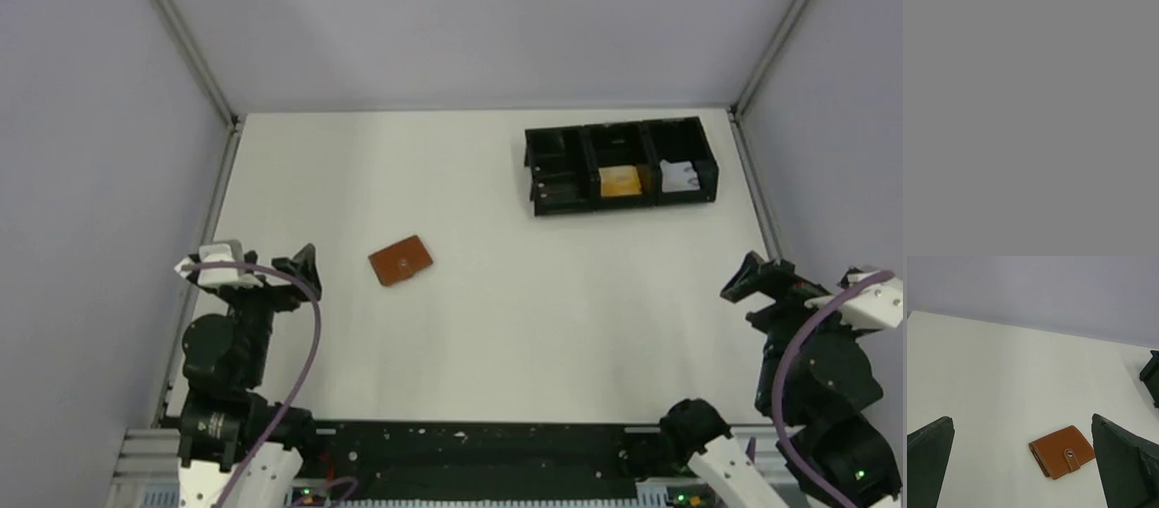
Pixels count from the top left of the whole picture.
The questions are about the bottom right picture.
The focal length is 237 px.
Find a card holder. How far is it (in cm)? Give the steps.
Position in the image: (1062, 451)
Edges: (1053, 432), (1071, 471)
Apparent size = sqrt((1071 - 1053)^2 + (471 - 432)^2) = 43 px
Physical size: about 7.8 cm
Depth = focal length * physical size / apparent size = 237 * 7.8 / 43 = 43.0 cm
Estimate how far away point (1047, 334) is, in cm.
70.2
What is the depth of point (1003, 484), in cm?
38.9
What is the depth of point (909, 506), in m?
0.093
